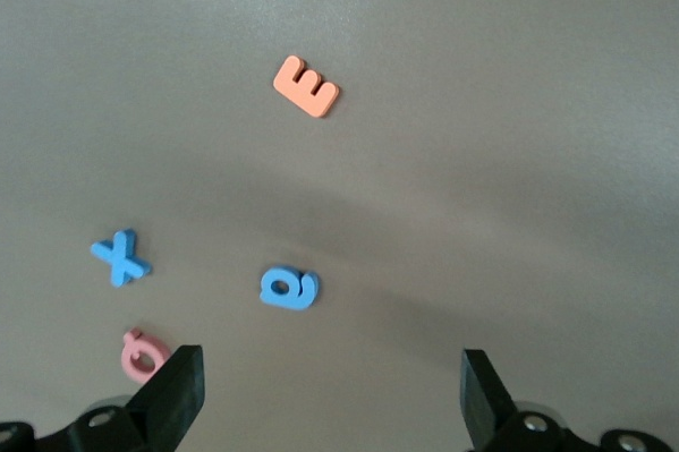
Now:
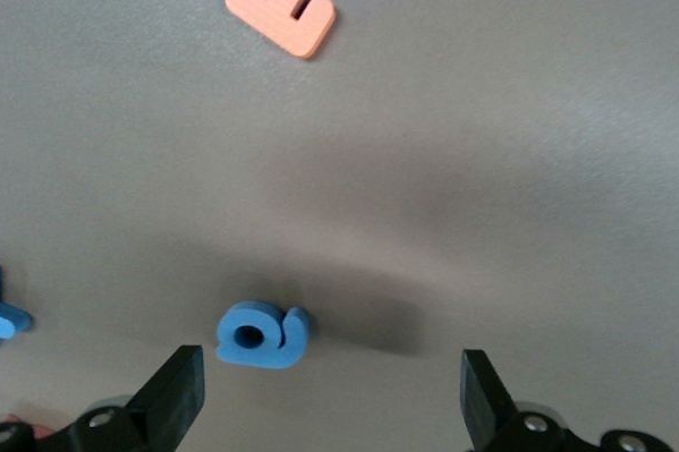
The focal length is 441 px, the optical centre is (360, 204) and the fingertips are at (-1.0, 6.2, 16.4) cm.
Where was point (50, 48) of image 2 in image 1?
[171, 104]
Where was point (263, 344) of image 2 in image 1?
[289, 293]
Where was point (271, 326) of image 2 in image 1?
[294, 281]
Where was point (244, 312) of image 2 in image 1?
[277, 271]
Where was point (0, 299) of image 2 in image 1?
[134, 253]
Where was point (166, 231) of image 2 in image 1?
[232, 218]
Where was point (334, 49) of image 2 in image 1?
[338, 111]
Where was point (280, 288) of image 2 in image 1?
[301, 257]
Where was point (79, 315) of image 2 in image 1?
[180, 267]
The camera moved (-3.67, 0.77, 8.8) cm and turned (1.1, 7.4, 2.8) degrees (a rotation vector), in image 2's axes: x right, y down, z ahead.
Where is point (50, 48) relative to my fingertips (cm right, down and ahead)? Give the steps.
Match in image 1: (171, 104)
Lens distortion: small
Without the rotation = (171, 104) rotated by (-1.1, -7.4, -2.8) degrees = (95, 118)
Shift in y = 118 - 48 = 70 px
Pixels from centre = 118 - 204 = -86 px
Depth = (focal length * move down - pixels from centre * move ahead) / shift = (441 * 0.77 - (-86) * 8.8) / 70 = (339.57 - (-756.8)) / 70 = 1096.37 / 70 = 15.7 cm
Right of the camera: about -11.2 cm
Down from the camera: about -5.6 cm
Offset = (right, down, depth) - fingertips = (-11.2, -5.6, 15.7) - (-1.0, 6.2, 16.4) = (-10.2, -11.8, -0.7) cm
Between the fingers? no
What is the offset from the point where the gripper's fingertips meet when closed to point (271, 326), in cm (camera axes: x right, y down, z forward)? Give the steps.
Match in image 1: (294, 281)
Lens distortion: small
Without the rotation = (294, 281) rotated by (-1.1, -7.4, -2.8) degrees = (238, 297)
Shift in x = 238 - 271 = -33 px
Pixels from centre = 238 - 360 = -122 px
Depth = (focal length * move right - pixels from centre * move ahead) / shift = (441 * (-3.67) - (-122) * 8.8) / (-33) = (-1618.47 - (-1073.6)) / (-33) = -544.87 / (-33) = 16.5 cm
Right of the camera = (x - centre x) * depth / focal length = (271 - 360) * 16.5 / 441 = -3.3 cm
Down from the camera = (y - centre y) * depth / focal length = (326 - 204) * 16.5 / 441 = 4.6 cm
Offset = (right, down, depth) - fingertips = (-3.3, 4.6, 16.5) - (-1.0, 6.2, 16.4) = (-2.3, -1.6, 0.1) cm
Between the fingers? maybe
